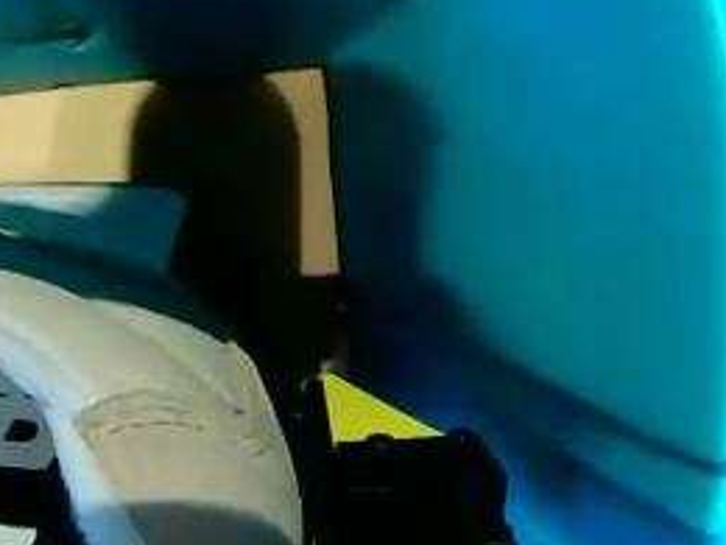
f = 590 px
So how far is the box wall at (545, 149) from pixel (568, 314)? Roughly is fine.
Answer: around 1 inch
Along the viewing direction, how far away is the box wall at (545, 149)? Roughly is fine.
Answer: around 3 inches
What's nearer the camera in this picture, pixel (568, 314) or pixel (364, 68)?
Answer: pixel (568, 314)
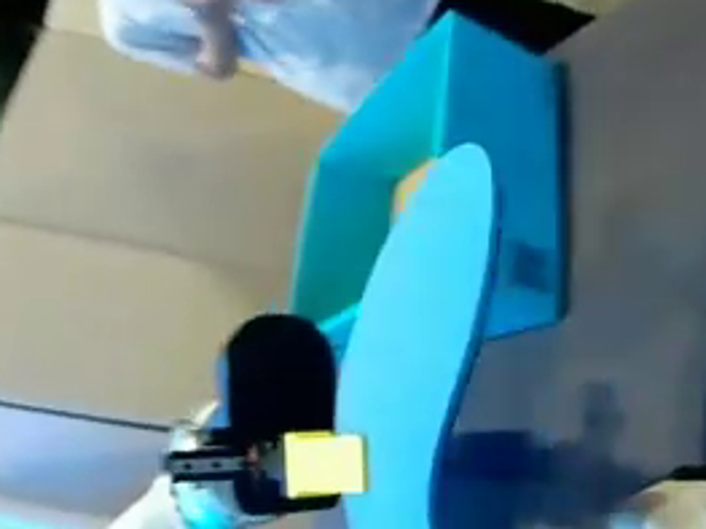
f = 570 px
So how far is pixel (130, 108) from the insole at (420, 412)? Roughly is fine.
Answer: around 89 inches
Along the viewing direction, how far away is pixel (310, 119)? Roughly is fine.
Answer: around 94 inches
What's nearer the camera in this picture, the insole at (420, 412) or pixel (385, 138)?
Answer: the insole at (420, 412)
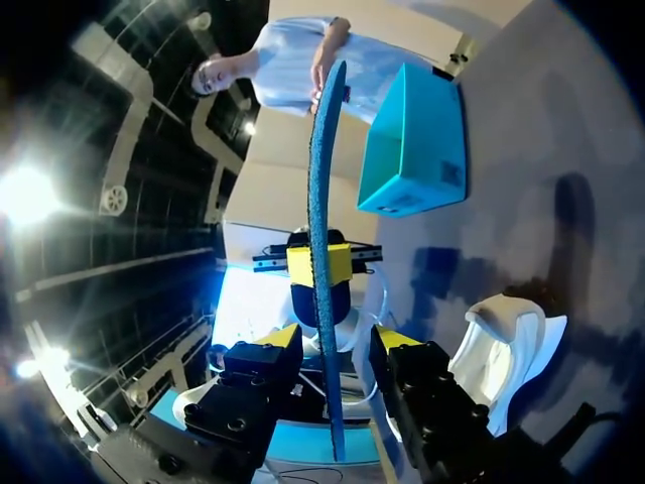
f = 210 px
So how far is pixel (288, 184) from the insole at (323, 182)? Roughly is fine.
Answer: around 77 inches
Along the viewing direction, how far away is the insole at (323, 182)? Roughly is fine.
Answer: around 3 inches
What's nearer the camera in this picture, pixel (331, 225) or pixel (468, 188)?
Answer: pixel (468, 188)
